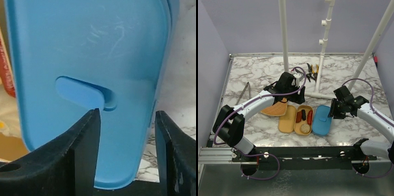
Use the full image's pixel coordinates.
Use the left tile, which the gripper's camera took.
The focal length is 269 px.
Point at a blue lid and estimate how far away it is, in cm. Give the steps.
Position in the image: (80, 31)
Edge pixels: (9, 40), (160, 76)
Size in pixels = √((160 − 9)² + (76 − 40)²) = 155 px
Actual size ≈ 10.2 cm
Depth = focal length × actual size ÷ size in pixels = 269 × 10.2 ÷ 155 = 17.7 cm
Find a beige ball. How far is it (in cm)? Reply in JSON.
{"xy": [2, 110], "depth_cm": 24.3}
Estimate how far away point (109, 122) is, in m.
0.195
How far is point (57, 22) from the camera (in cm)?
16.5
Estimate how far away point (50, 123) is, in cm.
21.4
